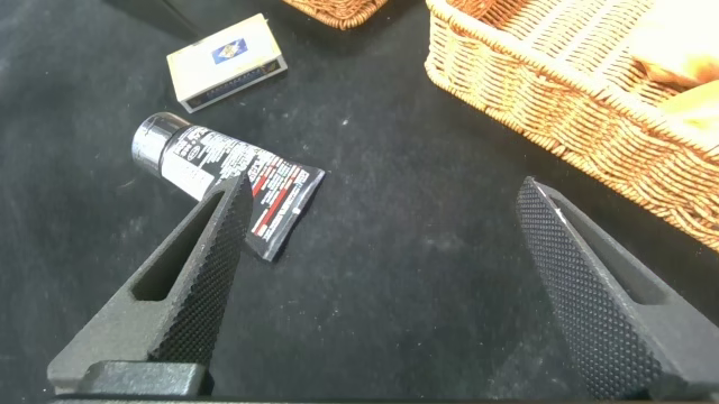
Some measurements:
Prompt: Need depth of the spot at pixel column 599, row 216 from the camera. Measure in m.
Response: approximately 0.229m

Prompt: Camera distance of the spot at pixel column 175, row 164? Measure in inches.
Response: approximately 10.1in

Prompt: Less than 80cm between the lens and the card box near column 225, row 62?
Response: yes

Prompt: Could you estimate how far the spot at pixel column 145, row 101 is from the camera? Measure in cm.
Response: approximately 33.8cm

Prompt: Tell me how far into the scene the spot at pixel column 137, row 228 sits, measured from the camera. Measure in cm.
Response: approximately 28.3cm

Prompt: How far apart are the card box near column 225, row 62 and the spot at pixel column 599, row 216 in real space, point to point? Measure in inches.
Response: approximately 12.3in

